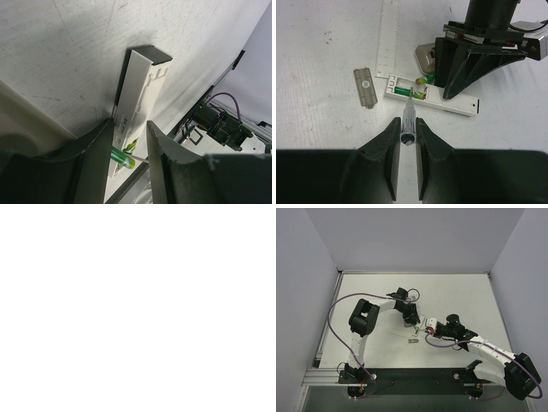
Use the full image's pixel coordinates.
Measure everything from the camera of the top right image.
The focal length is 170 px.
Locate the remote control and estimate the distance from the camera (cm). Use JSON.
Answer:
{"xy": [454, 103], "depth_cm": 25.6}

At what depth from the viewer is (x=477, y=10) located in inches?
7.99

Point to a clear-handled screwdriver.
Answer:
[408, 115]

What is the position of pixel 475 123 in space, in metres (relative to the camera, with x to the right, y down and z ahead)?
(0.110, 0.038, 0.284)

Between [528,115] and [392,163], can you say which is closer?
[392,163]

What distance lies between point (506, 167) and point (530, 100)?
37.3cm

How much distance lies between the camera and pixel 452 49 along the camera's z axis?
0.25 metres

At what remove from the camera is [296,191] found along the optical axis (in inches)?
1.15

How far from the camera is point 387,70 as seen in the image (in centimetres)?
26.1

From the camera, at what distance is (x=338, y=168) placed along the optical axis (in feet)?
0.10

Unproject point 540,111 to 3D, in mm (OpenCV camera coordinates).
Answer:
(259, 20, 332)

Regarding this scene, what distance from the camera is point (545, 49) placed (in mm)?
231

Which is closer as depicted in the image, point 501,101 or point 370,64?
point 370,64

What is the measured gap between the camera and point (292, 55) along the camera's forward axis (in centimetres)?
22.8

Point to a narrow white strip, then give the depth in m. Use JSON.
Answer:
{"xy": [387, 38], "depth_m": 0.274}

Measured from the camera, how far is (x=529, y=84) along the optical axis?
340mm

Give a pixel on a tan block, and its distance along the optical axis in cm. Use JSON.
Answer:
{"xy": [425, 59], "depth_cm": 26.4}

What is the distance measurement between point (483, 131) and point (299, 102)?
28.3cm

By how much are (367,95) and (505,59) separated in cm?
19.7

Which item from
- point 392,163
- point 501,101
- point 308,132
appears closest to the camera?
point 392,163

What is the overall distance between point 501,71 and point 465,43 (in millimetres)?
173

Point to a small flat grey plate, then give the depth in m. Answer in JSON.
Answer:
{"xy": [365, 86], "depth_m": 0.244}
